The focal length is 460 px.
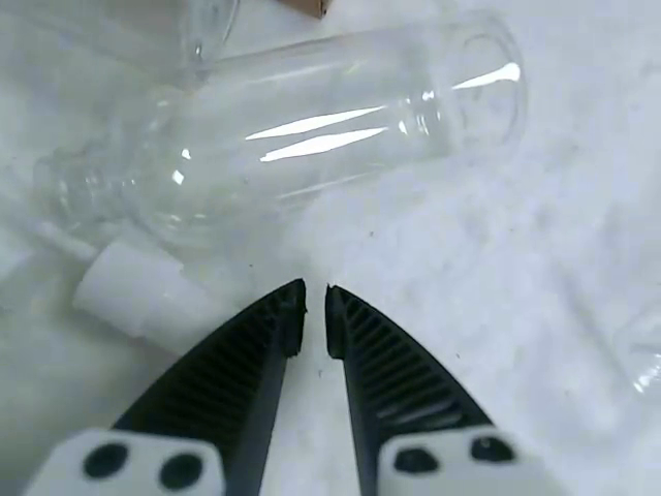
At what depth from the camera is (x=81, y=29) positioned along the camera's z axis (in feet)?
0.479

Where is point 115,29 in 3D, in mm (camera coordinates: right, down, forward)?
(-71, -69, 148)

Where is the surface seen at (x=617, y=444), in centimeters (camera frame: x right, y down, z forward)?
(9.3, 6.6, 15.7)

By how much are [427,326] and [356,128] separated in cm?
7.0

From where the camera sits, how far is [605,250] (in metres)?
0.166

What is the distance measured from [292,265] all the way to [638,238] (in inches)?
4.90

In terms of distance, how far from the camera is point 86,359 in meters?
0.134

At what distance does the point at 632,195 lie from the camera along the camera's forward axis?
171 mm

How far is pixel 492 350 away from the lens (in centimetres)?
15.5

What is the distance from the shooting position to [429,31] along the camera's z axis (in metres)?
0.168

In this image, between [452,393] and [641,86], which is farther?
[641,86]

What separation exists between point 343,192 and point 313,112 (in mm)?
29

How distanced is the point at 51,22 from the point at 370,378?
0.475 ft

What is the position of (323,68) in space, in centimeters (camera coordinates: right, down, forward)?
(-0.6, -6.1, 15.7)

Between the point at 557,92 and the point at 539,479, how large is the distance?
147 mm

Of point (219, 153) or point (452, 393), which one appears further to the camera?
point (219, 153)

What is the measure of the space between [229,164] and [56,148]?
0.167 feet

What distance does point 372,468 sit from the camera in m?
0.080

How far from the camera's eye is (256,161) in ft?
0.489

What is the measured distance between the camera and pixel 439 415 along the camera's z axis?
0.288ft
